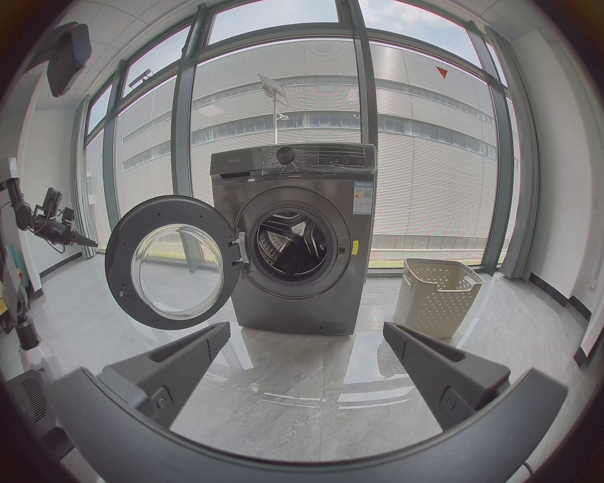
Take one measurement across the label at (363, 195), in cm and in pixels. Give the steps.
True span ≈ 10.9 cm
Edge pixels: (362, 214), (364, 181)
Apparent span = sqrt((364 - 362)^2 + (214 - 181)^2) = 33 px
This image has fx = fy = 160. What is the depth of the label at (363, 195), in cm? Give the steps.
Distance from the camera = focal length * true span / apparent span = 160 * 10.9 / 33 = 52.8 cm
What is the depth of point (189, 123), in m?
1.060
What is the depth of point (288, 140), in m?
1.074
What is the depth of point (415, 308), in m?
0.606
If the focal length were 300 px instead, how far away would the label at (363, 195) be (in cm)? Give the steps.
Distance from the camera = focal length * true span / apparent span = 300 * 10.9 / 33 = 99.1 cm
